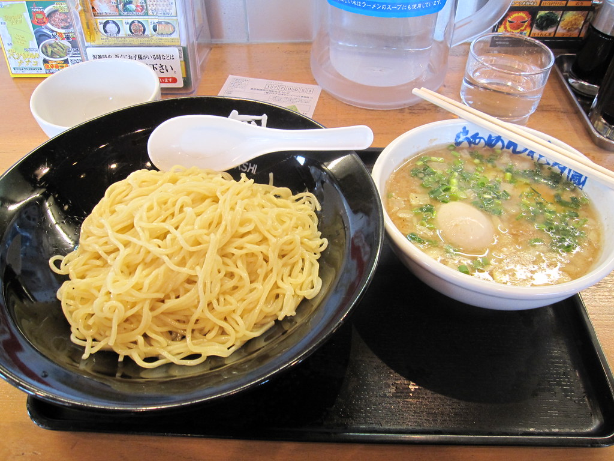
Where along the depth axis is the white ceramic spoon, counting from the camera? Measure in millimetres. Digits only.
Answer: 450
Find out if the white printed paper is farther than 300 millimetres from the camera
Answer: Yes.
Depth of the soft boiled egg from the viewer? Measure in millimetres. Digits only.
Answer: 412
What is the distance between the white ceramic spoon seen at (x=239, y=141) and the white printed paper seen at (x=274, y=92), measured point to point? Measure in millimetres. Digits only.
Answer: 195
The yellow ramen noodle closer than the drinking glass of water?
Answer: Yes.
